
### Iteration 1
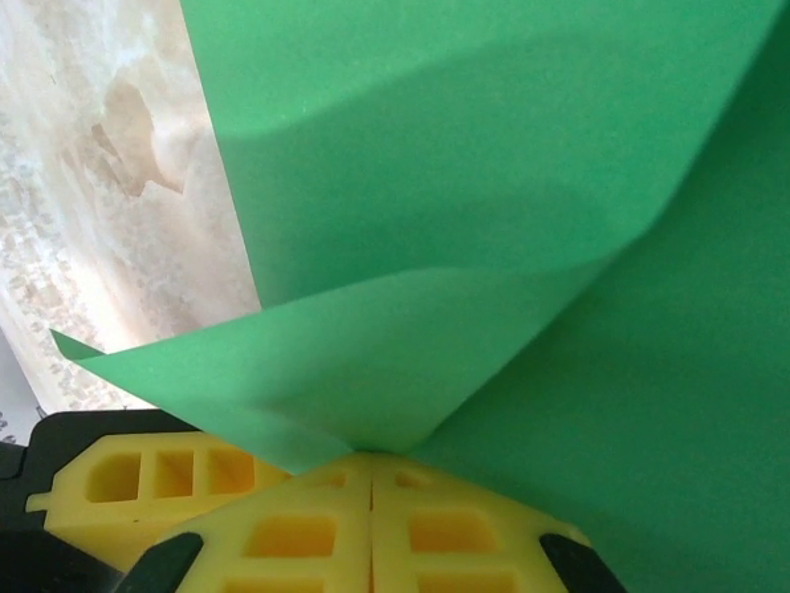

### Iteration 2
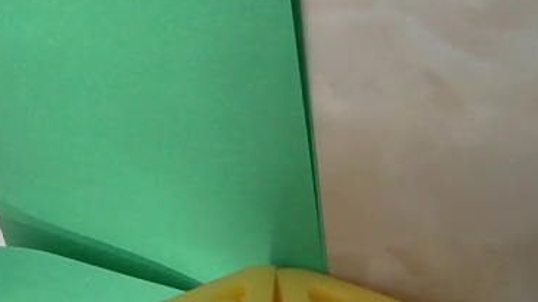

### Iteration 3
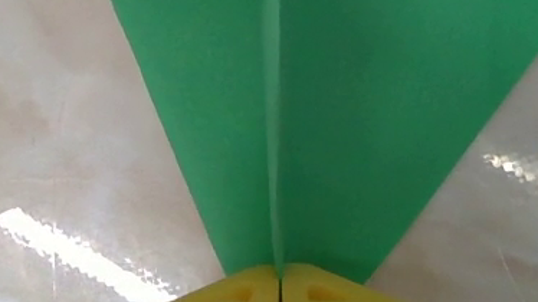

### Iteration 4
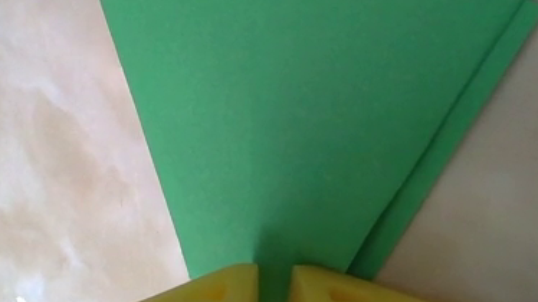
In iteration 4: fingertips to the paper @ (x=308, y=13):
46 mm
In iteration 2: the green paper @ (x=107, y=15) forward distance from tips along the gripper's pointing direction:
21 mm
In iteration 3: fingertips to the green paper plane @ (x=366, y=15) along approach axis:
16 mm
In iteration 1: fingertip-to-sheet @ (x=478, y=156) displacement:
Right 12 mm / up 58 mm / back 5 mm
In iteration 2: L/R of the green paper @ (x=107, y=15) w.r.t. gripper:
Left
